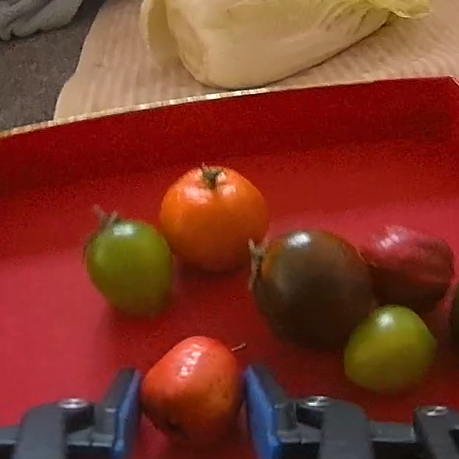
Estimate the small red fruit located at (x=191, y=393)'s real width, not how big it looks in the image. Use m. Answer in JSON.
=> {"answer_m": 0.028}
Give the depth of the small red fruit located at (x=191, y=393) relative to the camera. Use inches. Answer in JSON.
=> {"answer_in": 5.5}
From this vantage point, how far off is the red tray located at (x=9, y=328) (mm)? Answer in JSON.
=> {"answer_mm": 200}
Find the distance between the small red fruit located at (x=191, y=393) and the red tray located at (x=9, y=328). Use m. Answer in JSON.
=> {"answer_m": 0.093}
